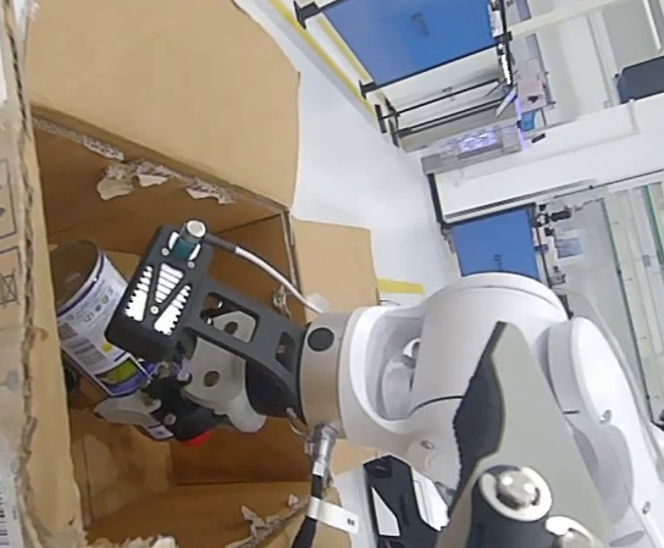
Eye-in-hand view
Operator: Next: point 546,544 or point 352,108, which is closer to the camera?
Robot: Point 546,544 sits closer.
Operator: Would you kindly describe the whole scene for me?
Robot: A white robot arm with a dark gripper attachment reaches into an open cardboard box, where there is a can with a white and purple-blue label. The box has torn edges and open flaps. Behind it is a bright indoor space with a pale floor, yellow floor markings and blue panels.
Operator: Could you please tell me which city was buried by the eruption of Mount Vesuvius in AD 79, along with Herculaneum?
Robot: Pompeii
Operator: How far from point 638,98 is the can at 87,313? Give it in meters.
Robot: About 5.87 meters, straight-line.
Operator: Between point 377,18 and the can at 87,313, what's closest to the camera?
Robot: The can at 87,313, it seems.
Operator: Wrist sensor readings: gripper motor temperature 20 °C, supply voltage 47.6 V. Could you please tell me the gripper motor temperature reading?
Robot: 20 °C
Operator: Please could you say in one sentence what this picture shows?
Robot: A white robot arm is reaching into an open cardboard box with a labelled can inside.
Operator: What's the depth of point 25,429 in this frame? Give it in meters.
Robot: 0.21 meters, roughly.
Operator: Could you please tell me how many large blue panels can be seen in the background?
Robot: Two
